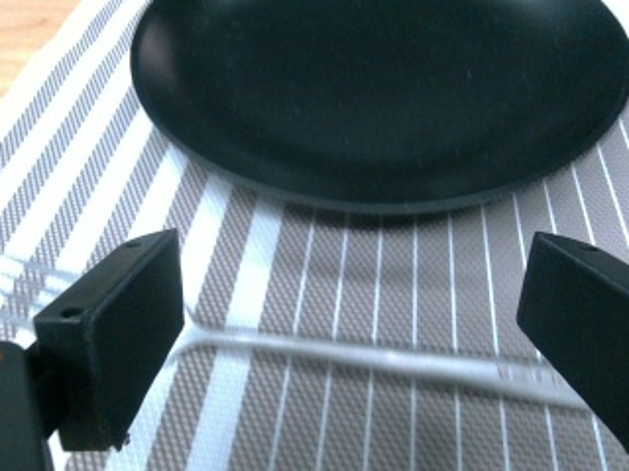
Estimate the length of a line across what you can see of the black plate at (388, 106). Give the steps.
Real span ~ 17.9 cm
Edges: (144, 106), (622, 106)
Span in pixels = 622 - 144 = 478 px
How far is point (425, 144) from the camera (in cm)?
18.0
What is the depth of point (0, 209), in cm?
17.1
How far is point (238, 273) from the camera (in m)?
0.151
